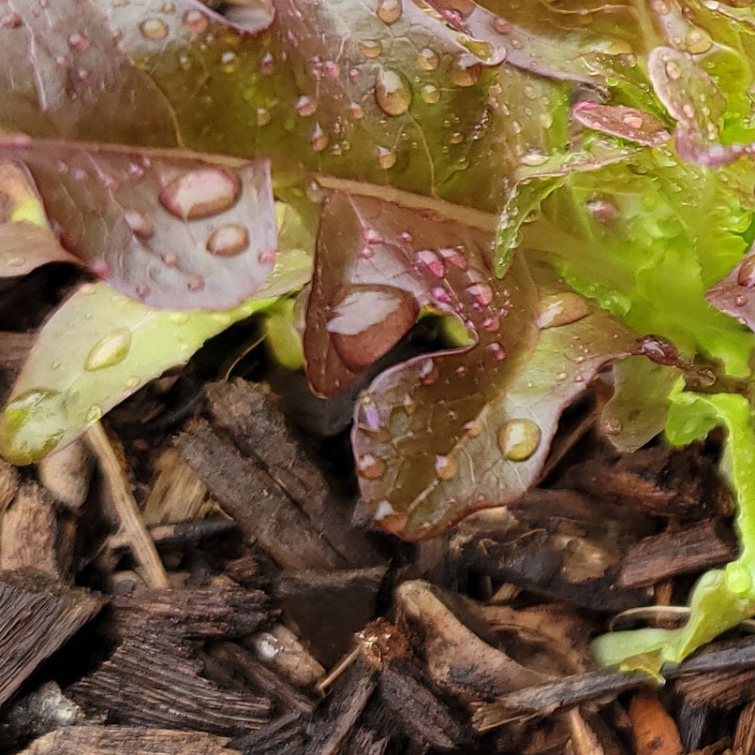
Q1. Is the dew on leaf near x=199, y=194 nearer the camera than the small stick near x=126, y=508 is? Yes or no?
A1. Yes

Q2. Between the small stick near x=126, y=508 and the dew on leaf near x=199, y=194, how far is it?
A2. Around 75 millimeters

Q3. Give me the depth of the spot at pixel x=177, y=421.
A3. Around 257 millimeters

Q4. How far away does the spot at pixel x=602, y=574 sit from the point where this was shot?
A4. Around 247 millimeters

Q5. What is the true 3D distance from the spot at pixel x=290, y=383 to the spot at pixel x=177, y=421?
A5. Around 16 millimeters

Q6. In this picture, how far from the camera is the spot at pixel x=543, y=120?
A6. Around 233 millimeters

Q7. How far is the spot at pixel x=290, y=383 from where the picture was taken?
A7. Around 260 millimeters

